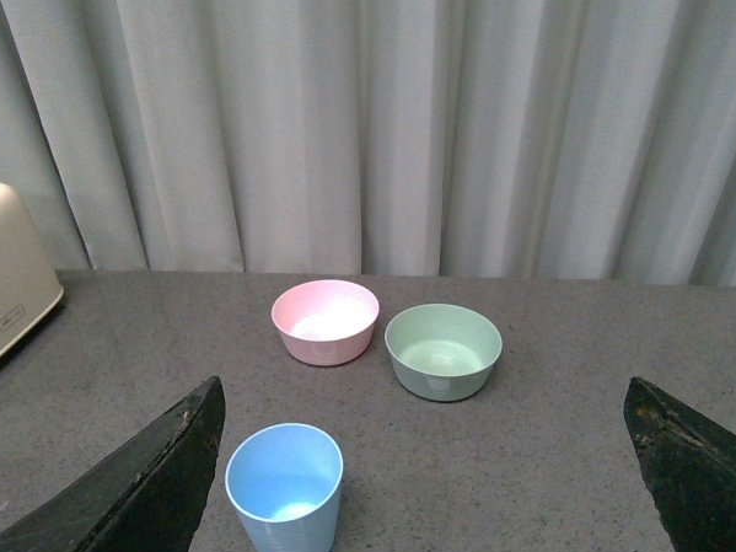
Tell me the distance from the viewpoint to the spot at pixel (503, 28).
Approx. 56.6 centimetres.
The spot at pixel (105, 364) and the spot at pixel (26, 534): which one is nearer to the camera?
The spot at pixel (26, 534).
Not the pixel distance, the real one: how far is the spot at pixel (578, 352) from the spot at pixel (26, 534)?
Approx. 56.6 centimetres.
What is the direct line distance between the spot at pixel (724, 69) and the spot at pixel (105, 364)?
Approx. 78.6 centimetres.
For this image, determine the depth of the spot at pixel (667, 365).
Approx. 52.9 centimetres.
